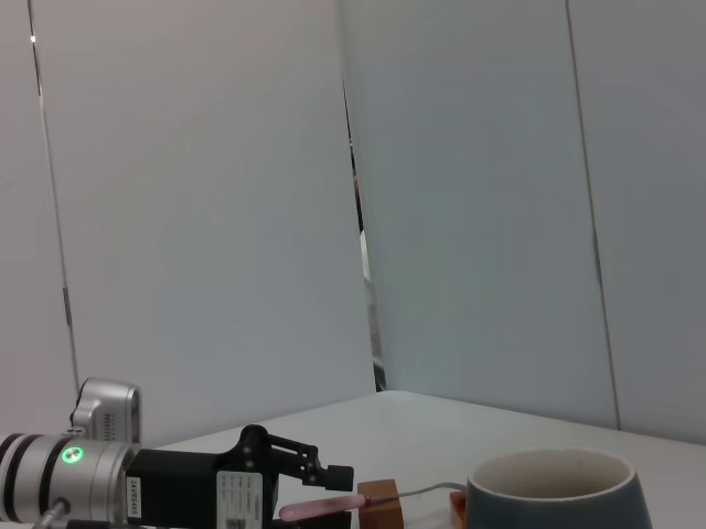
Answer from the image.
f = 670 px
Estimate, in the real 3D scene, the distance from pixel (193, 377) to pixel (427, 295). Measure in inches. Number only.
12.9
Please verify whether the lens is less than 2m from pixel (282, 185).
yep
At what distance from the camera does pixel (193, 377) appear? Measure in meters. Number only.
0.868
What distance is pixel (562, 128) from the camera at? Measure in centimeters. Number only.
68.7
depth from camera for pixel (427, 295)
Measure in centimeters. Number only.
91.0
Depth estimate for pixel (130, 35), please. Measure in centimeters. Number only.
85.6
